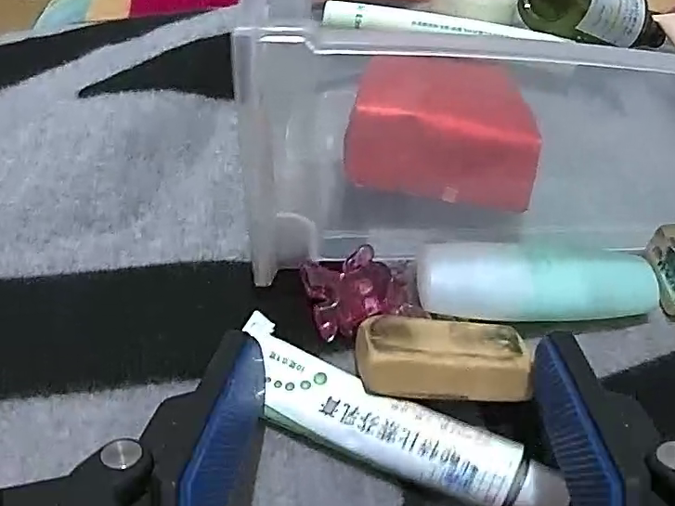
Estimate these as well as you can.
- Camera distance of the tan block? Reply in plain English.
- About 120 mm.
- Which is farther away in this picture, the white toothpaste tube or the pink clip? Reply in plain English.
- I'd go with the pink clip.
- Find the real distance, not the image one, between the green bottle at pixel <588, 5> and the pink clip at pixel <351, 288>. Reply in plain English.
- My estimate is 155 mm.
- Verify: width of the mint bottle at pixel <541, 283> > 32 mm? Yes or no?
- no
- Guess how far the red packet is from the lens. Reply in plain English.
- I'd say 126 mm.
